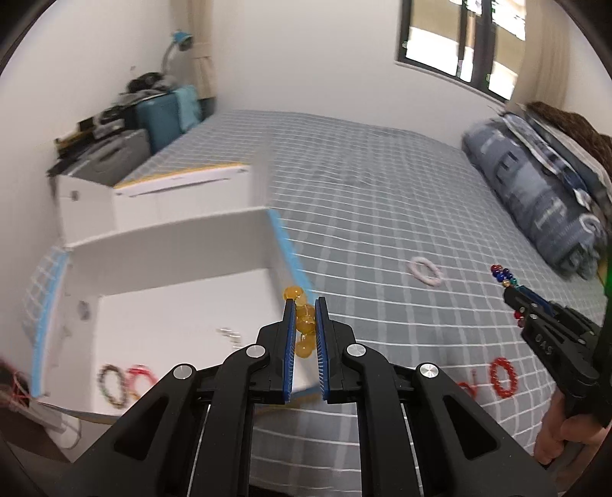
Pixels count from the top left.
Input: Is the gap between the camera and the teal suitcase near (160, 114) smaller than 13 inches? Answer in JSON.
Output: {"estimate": false}
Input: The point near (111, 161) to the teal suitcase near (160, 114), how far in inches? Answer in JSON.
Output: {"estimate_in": 12.8}
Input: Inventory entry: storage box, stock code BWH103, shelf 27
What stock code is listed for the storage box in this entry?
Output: BWH103
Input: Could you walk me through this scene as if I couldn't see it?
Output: A bed with a grey checked cover fills most of a white-walled room, with an open white box on it and several beaded bracelets in and around the box. Folded bedding is piled on the right near a dark-framed window, and luggage and other belongings are stacked in the left corner. Black gripper parts reach in from the bottom, and a second gripper with a hand beside it is on the right.
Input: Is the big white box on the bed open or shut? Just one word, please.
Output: Open
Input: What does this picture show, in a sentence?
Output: It shows black grippers over a bed with a grey checked cover, where colourful beaded bracelets lie in and around an open white box.
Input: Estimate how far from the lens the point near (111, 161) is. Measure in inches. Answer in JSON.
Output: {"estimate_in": 24.1}
